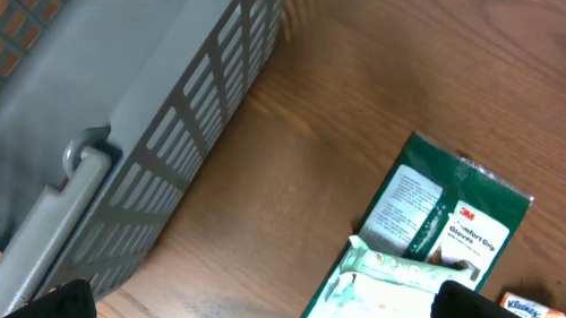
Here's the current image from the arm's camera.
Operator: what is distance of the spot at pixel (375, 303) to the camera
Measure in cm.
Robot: I'd say 34.3 centimetres.
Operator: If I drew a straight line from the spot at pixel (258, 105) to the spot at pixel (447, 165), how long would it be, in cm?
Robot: They're about 21.8 centimetres apart.
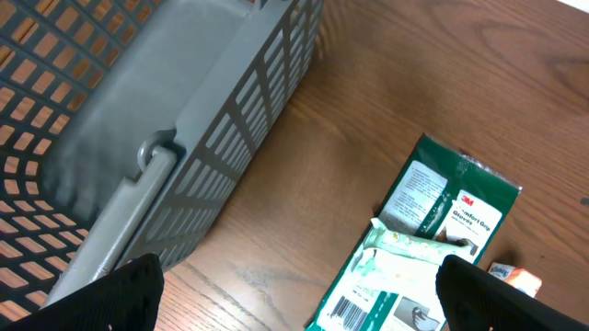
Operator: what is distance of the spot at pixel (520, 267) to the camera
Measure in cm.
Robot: I'd say 37.4 centimetres.
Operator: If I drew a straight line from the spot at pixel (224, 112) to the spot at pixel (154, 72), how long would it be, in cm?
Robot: They're about 33.4 centimetres apart.
